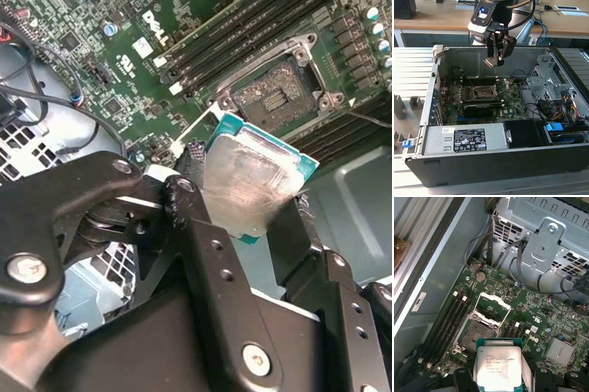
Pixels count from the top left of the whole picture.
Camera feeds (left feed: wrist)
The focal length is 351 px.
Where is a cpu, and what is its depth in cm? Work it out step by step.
Pixel: (249, 176)
Endpoints: (204, 158), (283, 203)
Apparent size = √((283 - 204)² + (203 - 158)²) = 91 px
Real size ≈ 3.9 cm
Depth = focal length · real size / apparent size = 351 · 3.9 / 91 = 15.0 cm
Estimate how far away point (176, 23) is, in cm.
26.8
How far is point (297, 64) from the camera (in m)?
0.28
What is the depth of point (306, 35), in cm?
27.0
